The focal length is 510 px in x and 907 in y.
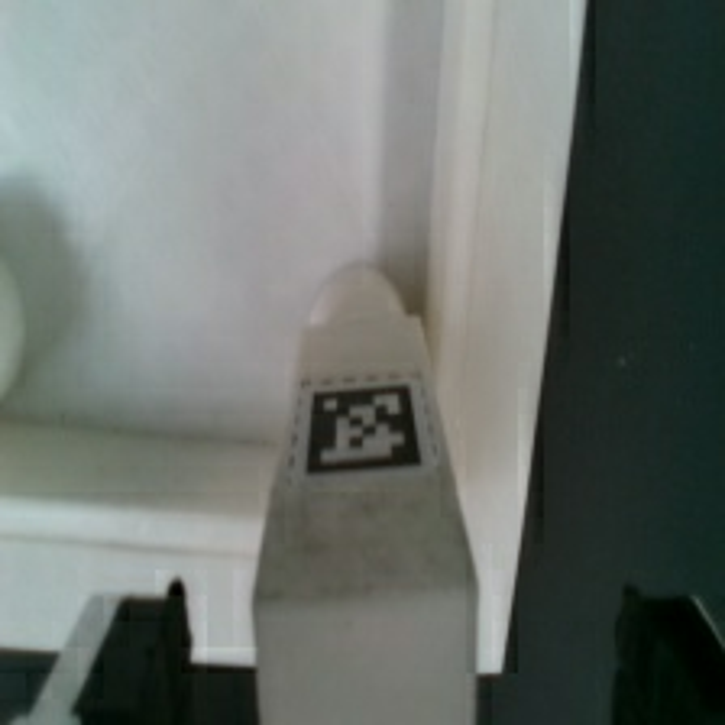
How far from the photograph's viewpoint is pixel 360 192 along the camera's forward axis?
14.9 cm

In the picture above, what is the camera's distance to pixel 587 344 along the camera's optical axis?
0.16m

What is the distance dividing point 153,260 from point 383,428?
0.290 feet

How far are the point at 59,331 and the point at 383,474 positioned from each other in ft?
0.38

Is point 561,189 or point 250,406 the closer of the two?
point 561,189

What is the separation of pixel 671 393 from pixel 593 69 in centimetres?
6.7

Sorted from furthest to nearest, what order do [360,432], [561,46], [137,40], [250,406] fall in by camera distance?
1. [250,406]
2. [137,40]
3. [561,46]
4. [360,432]

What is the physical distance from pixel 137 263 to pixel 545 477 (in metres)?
0.14

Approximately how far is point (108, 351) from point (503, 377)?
0.12 metres

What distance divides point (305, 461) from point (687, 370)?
0.14 meters

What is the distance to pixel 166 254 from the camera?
151 mm

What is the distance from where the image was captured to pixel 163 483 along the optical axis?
5.85 inches

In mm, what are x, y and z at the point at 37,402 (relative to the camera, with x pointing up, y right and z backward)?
(-8, -102, -158)

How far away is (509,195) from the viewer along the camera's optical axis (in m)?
0.12

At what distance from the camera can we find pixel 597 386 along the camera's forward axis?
0.17m

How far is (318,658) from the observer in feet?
0.23

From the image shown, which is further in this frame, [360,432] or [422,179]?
[422,179]

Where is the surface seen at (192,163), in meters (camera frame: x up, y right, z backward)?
(0.031, -0.050, -0.146)

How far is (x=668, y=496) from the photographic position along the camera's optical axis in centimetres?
17.7

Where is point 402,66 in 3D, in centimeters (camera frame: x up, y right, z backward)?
(4.6, 1.0, -14.3)

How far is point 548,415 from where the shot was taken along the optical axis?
168 mm

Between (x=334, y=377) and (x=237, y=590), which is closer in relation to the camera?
(x=334, y=377)

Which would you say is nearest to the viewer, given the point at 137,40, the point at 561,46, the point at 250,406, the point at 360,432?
the point at 360,432
